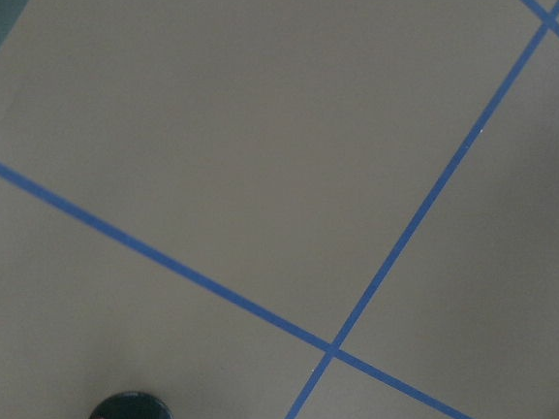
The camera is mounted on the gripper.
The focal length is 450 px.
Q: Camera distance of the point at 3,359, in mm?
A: It's about 422 millimeters away.
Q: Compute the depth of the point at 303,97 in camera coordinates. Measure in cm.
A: I'd say 42.0 centimeters.
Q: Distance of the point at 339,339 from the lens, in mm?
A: I'd say 479 millimeters.
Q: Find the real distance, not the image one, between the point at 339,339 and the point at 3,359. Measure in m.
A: Just about 0.325 meters.
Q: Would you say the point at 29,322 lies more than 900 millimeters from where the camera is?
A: No
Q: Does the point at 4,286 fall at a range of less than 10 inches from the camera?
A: No
